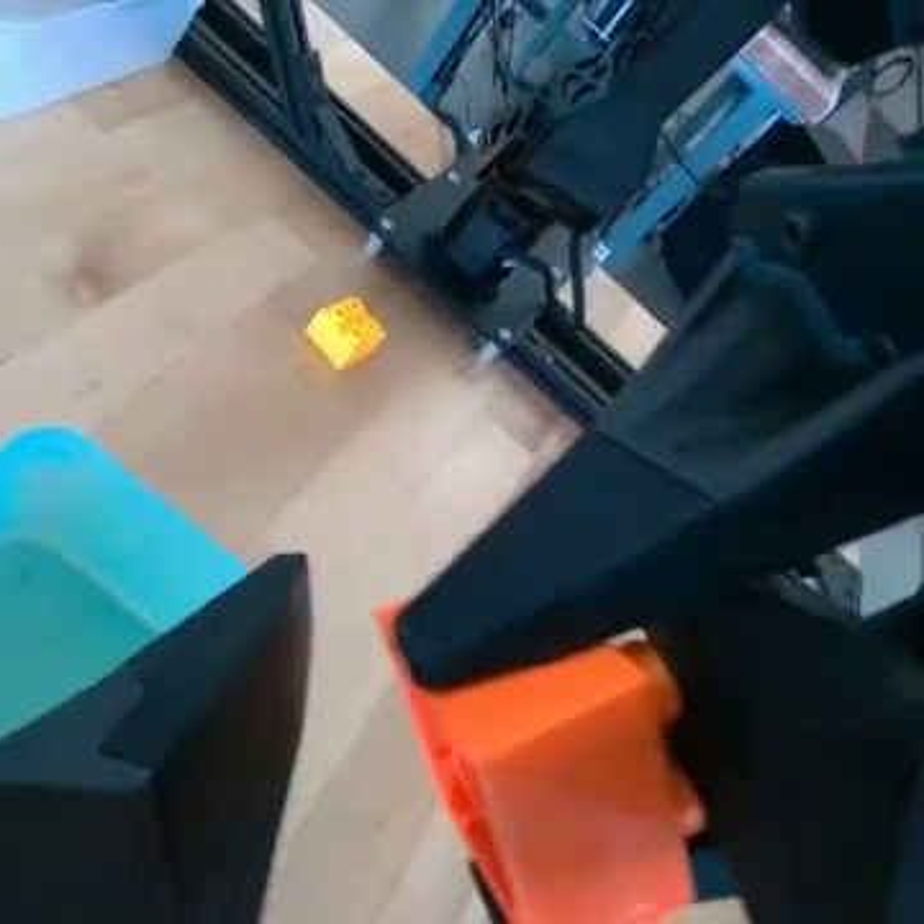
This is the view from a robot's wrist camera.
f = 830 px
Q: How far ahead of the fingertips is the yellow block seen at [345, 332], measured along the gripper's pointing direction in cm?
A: 39.4 cm forward.
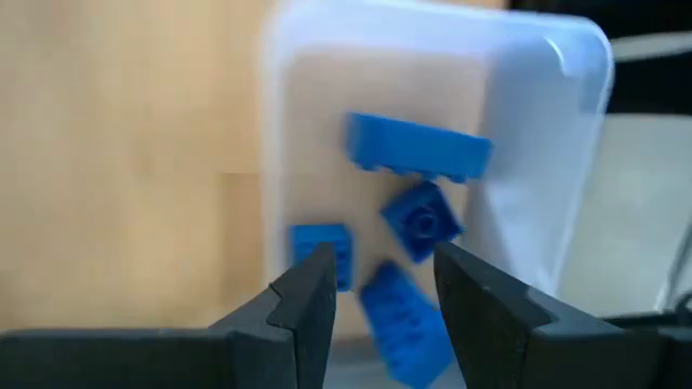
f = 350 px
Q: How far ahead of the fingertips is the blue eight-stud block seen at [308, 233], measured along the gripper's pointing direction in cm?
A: 6.8 cm forward.
